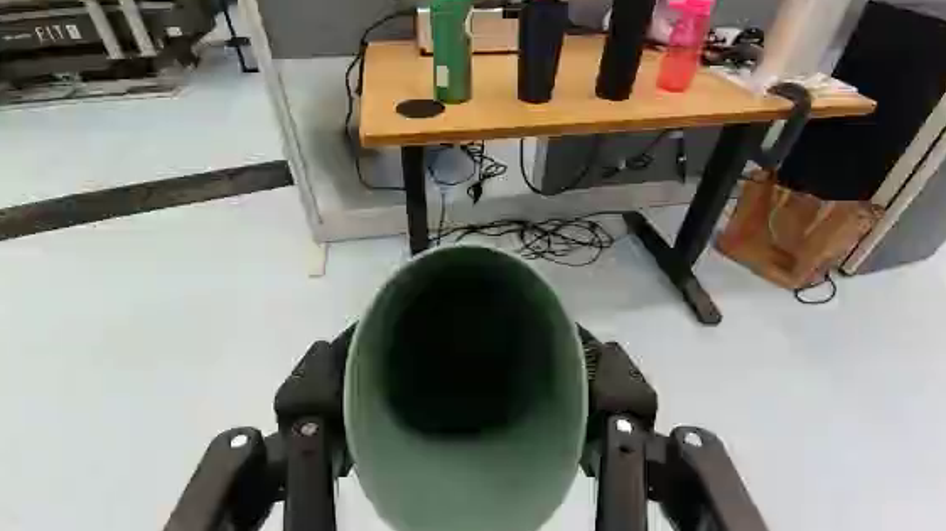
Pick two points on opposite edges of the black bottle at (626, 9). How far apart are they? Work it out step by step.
Physical span: about 7.6 cm
Opposite edges: (612, 4), (652, 18)
Span in the image = sqrt((652 - 612)^2 + (18 - 4)^2) = 42 px
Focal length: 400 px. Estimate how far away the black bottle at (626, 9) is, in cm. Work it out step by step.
Distance from the camera = focal length * physical span / span in the image = 400 * 7.6 / 42 = 72.4 cm
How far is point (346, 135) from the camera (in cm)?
135.4
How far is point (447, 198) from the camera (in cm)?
154.1
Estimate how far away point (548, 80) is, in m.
0.774
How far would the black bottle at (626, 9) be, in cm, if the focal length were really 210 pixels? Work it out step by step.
Distance from the camera = focal length * physical span / span in the image = 210 * 7.6 / 42 = 38.0 cm
